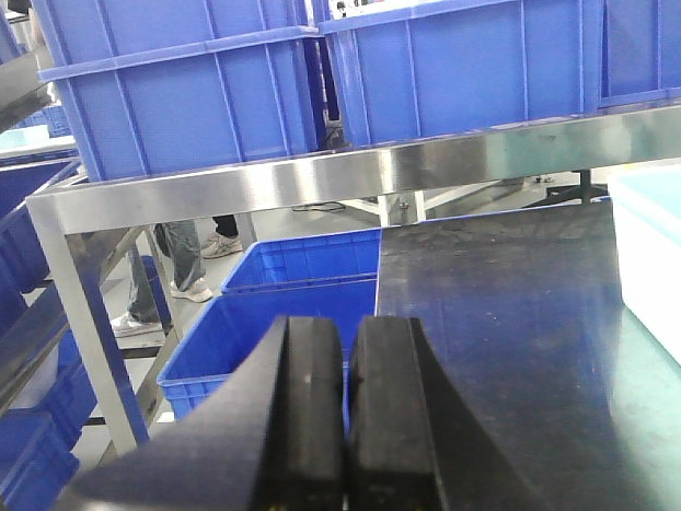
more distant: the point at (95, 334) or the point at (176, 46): the point at (95, 334)
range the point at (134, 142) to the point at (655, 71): 72.2 centimetres
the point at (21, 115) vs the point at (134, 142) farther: the point at (21, 115)
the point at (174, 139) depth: 70.7 centimetres
